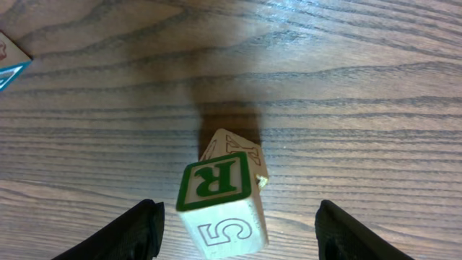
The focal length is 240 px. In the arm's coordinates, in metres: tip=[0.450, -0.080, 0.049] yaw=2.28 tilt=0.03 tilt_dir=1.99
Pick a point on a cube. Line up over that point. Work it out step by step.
Cube: at (219, 202)
Spot straight below the gripper: (229, 213)
Error right in the picture ≈ -0.004 m
Error up in the picture ≈ 0.012 m
Picture right, in the arm's axes = (cos(yaw), sin(yaw)) = (cos(2.28), sin(2.28)) = (-0.651, 0.759)
Picture up, in the arm's axes = (-sin(yaw), cos(yaw)) = (-0.759, -0.651)
Move = error right · picture right + error up · picture up = -0.004 · (-0.651, 0.759) + 0.012 · (-0.759, -0.651) = (-0.007, -0.011) m
Goal = tip + move = (0.450, -0.080) + (-0.007, -0.011) = (0.443, -0.091) m
Length of the move = √((-0.007)² + (-0.011)²) = 0.013 m
Lined up already (within 0.02 m)? 0.013 < 0.02, so yes
